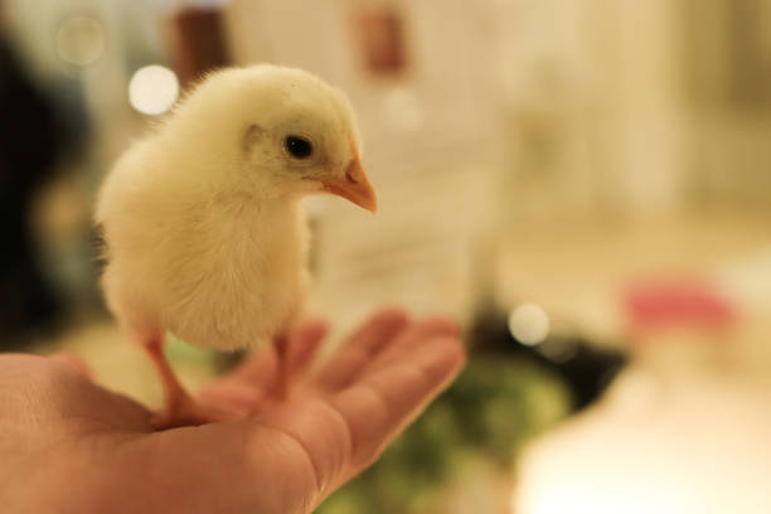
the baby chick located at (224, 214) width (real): 5.2 centimetres
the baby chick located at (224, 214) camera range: 25.6 centimetres
